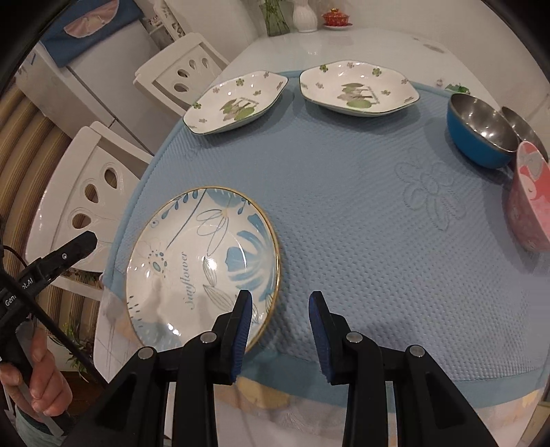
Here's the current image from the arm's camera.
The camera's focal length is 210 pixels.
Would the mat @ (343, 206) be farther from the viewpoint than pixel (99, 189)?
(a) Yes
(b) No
b

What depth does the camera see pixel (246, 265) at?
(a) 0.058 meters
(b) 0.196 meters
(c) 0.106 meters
b

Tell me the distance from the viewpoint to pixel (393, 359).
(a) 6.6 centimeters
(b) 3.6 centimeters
a

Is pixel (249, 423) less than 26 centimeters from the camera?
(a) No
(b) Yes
b

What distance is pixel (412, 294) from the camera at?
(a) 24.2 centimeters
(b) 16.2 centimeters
b

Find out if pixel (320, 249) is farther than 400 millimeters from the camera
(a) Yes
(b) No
b

